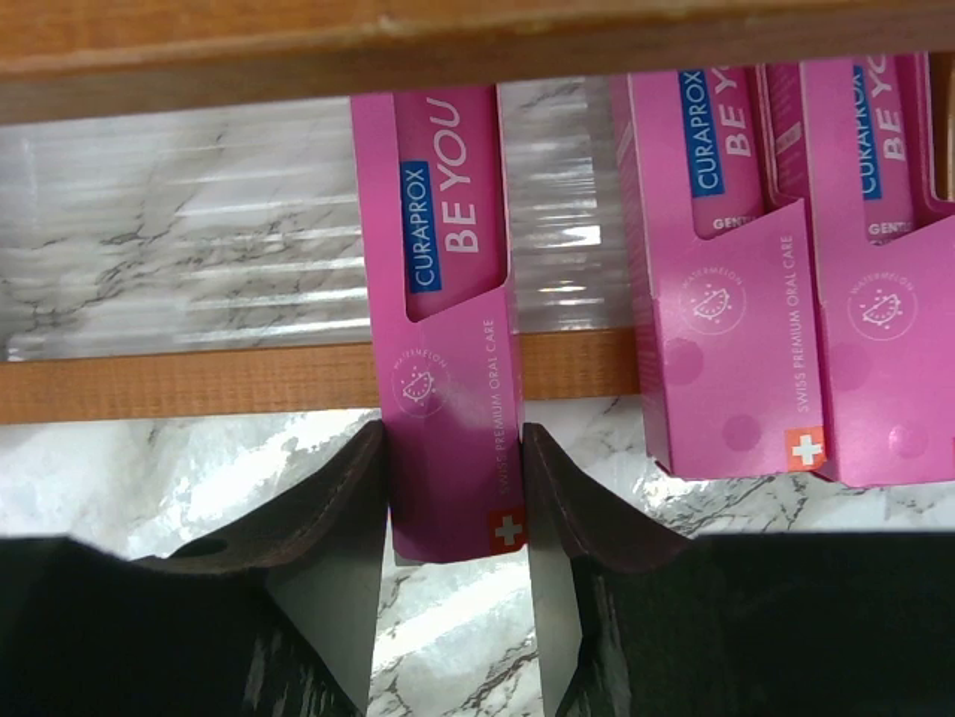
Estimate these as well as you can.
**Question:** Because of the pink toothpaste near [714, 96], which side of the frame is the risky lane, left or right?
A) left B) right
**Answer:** B)

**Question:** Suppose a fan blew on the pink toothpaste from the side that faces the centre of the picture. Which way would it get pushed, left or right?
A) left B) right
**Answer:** B)

